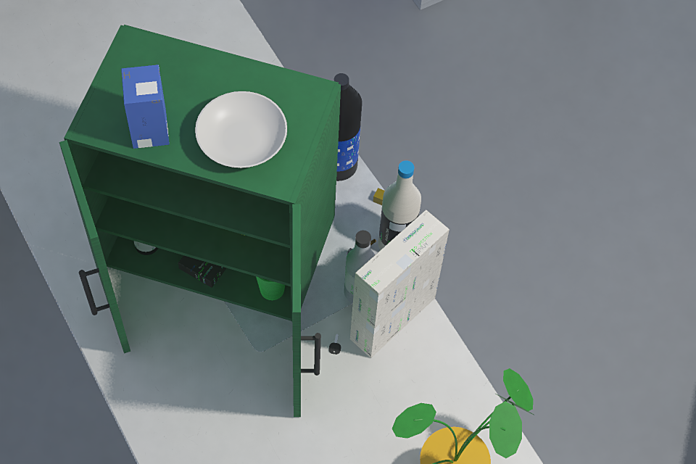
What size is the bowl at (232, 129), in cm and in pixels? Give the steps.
Real size ≈ 15.8 cm
Edge pixels: (195, 129), (286, 129)
Size in the image = 286 - 195 = 91 px
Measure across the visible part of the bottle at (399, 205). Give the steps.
Real size ≈ 7.3 cm
Edge pixels: (382, 203), (419, 208)
Size in the image = sqrt((419 - 382)^2 + (208 - 203)^2) = 37 px
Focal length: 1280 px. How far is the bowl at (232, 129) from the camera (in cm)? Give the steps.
Depth = focal length * real size / size in the image = 1280 * 15.8 / 91 = 222.2 cm
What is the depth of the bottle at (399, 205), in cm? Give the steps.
Depth = focal length * real size / size in the image = 1280 * 7.3 / 37 = 252.5 cm
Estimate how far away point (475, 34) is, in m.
3.81
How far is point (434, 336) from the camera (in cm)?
259.7
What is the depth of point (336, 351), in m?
2.57
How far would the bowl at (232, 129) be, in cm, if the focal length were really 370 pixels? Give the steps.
Depth = focal length * real size / size in the image = 370 * 15.8 / 91 = 64.2 cm
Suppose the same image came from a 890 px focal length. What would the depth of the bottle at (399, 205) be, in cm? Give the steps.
Depth = focal length * real size / size in the image = 890 * 7.3 / 37 = 175.6 cm
